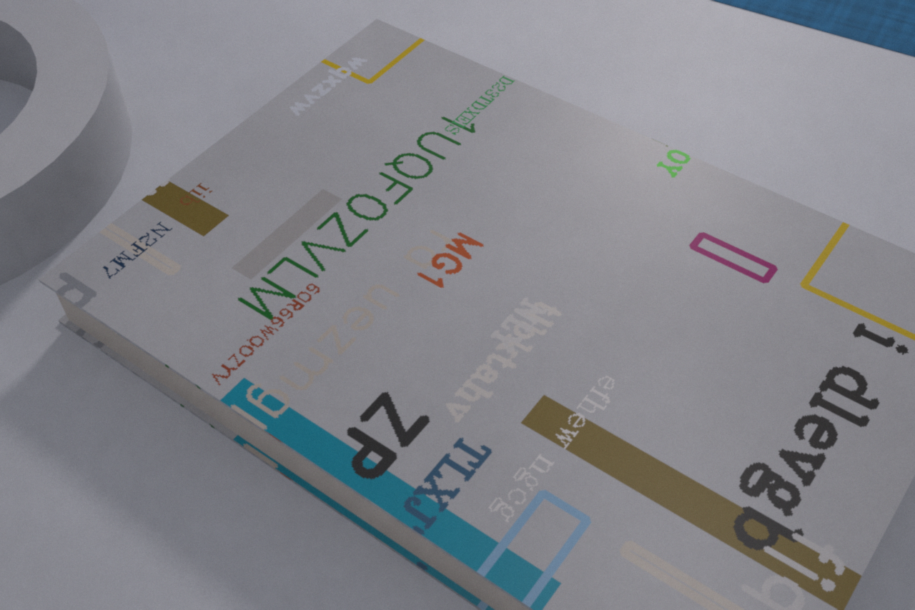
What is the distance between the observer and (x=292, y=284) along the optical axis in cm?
23.9

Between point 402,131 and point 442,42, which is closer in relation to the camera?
point 402,131

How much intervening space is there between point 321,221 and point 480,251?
0.128 ft

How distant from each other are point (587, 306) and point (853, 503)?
68 millimetres

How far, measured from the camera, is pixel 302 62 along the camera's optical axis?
31.7 cm

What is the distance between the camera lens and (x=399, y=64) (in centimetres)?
29.0

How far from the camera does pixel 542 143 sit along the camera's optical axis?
268 mm

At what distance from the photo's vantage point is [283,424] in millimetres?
214

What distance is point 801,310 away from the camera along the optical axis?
0.758 feet

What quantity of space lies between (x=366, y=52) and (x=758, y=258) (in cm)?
12.3

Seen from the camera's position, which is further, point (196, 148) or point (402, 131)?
point (196, 148)

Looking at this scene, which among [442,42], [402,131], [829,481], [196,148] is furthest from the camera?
[442,42]

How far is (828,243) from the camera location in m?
0.244

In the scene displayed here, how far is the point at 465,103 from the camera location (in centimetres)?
27.9

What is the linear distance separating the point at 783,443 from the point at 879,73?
15.0 cm

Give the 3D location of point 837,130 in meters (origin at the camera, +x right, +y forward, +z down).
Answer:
(0.106, 0.293, -0.049)

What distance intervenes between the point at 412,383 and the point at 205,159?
3.49 inches

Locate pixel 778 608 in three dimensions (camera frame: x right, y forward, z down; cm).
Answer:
(5.7, 18.7, 5.4)

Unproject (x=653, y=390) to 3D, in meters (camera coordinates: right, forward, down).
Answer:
(0.040, 0.218, 0.018)

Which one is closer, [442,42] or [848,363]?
[848,363]

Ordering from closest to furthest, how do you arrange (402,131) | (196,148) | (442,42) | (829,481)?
(829,481) < (402,131) < (196,148) < (442,42)

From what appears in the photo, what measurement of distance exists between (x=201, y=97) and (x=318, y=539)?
0.149 metres

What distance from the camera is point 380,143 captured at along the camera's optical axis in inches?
10.58
